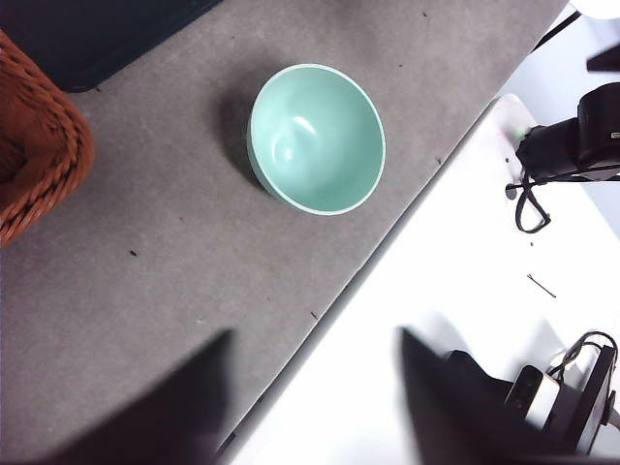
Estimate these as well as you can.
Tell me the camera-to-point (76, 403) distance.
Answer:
11.8 inches.
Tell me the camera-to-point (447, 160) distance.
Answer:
19.0 inches.
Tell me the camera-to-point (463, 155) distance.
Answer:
19.2 inches.
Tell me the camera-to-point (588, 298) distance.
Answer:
22.4 inches.
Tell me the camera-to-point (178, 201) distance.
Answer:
13.5 inches.
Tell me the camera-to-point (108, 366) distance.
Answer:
12.3 inches.
